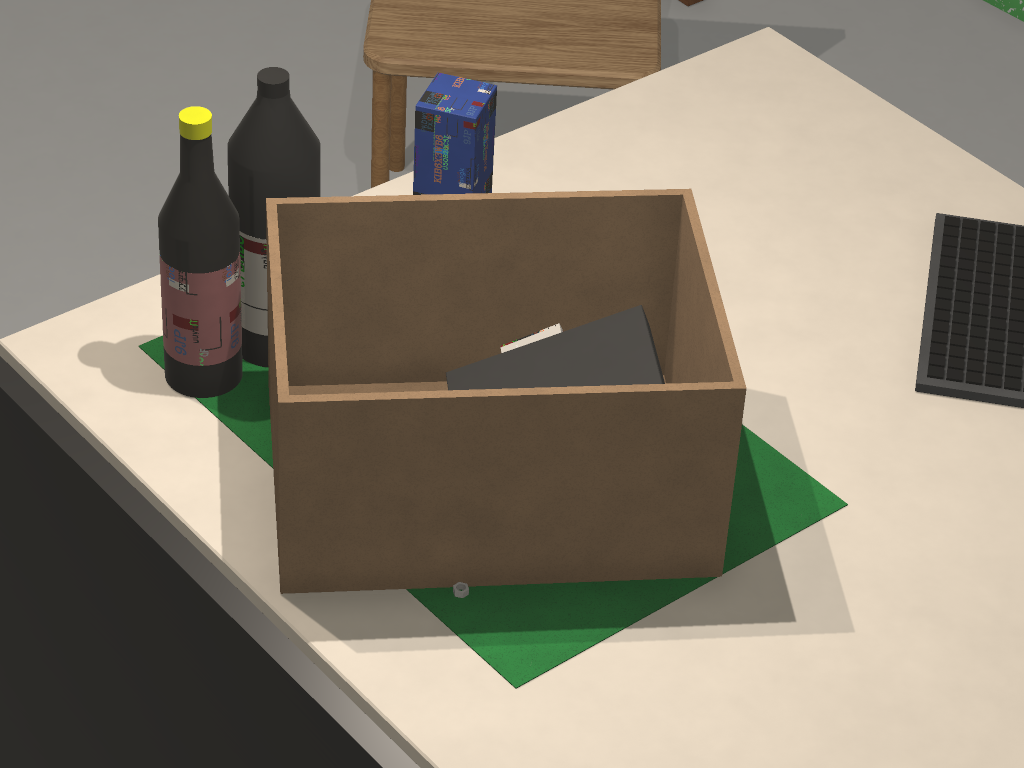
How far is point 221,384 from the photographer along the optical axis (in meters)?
2.586

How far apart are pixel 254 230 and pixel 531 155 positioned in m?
0.505

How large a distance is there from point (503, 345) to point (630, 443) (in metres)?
0.269

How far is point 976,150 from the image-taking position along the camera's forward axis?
462.2cm

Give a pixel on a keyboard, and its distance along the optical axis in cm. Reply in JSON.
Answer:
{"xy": [974, 312], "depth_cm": 272.9}

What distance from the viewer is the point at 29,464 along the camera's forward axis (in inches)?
82.26

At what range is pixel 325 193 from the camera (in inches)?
174.40

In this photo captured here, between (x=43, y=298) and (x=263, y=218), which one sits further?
(x=43, y=298)

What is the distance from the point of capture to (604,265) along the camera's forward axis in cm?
255.2

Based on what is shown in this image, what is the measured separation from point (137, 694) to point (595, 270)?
2.273 ft

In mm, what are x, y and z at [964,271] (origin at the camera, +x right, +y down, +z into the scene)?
(472, -117, 2784)

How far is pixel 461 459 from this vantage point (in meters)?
2.303

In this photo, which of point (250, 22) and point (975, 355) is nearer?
point (975, 355)

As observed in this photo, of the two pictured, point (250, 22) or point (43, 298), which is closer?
point (43, 298)

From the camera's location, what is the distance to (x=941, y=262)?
279.5 centimetres

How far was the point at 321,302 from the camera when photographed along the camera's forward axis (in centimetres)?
254.4

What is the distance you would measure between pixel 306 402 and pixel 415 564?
0.699 feet

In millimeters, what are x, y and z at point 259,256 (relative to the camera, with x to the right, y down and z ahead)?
(-241, -122, 2547)
